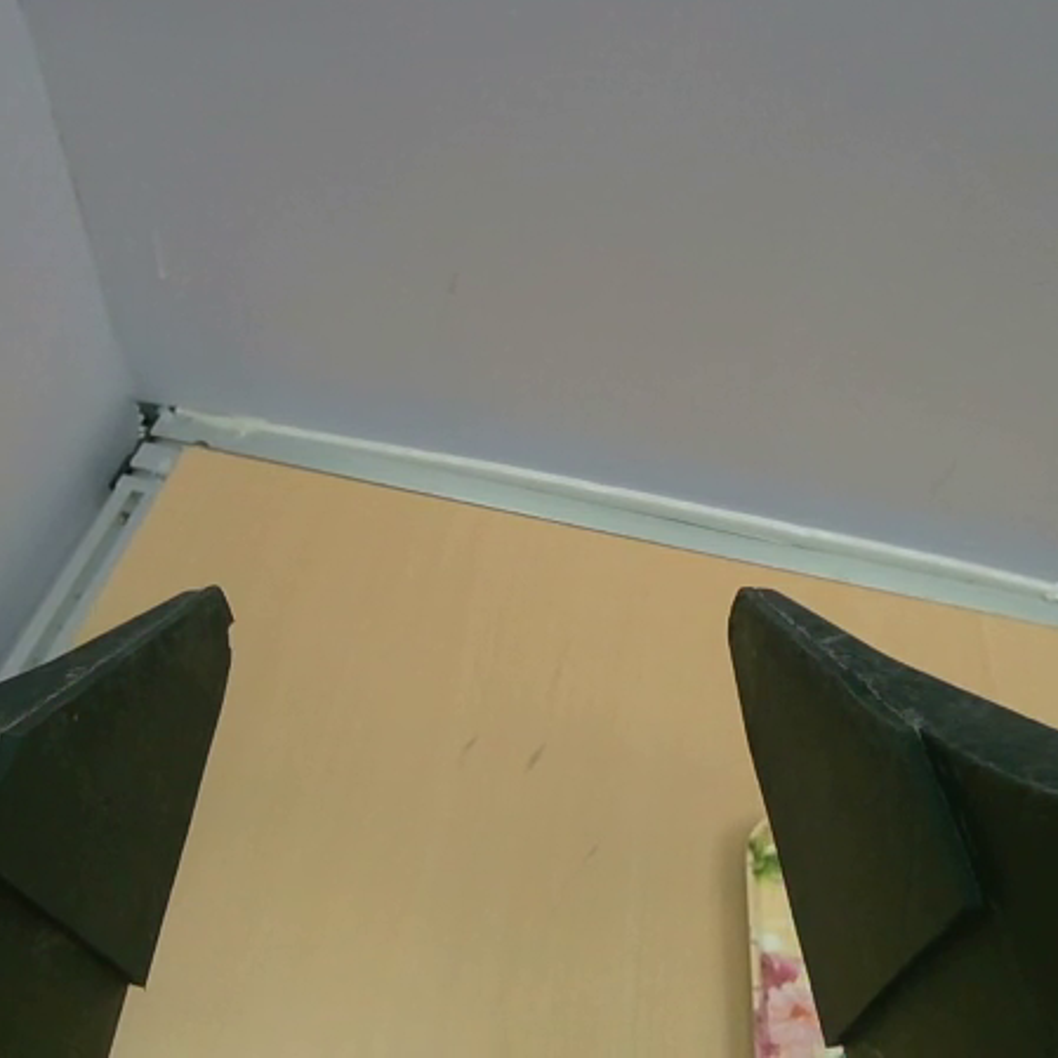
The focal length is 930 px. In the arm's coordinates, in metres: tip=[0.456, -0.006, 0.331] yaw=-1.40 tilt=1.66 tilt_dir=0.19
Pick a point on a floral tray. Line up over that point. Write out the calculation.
Floral tray: at (783, 1009)
Spot straight below the gripper: below the picture
Error right in the picture ≈ 0.157 m
Error up in the picture ≈ 0.028 m
Picture right, in the arm's axes = (cos(yaw), sin(yaw)) = (cos(-1.40), sin(-1.40)) = (0.170, -0.985)
Picture up, in the arm's axes = (-sin(yaw), cos(yaw)) = (0.985, 0.170)
Move = error right · picture right + error up · picture up = 0.157 · (0.170, -0.985) + 0.028 · (0.985, 0.170) = (0.054, -0.150) m
New position = tip + move = (0.456, -0.006) + (0.054, -0.150) = (0.510, -0.156) m
Distance to move = √(0.054² + (-0.150)²) = 0.159 m
Lined up already (within 0.02 m)? 0.159 ≥ 0.02, so no
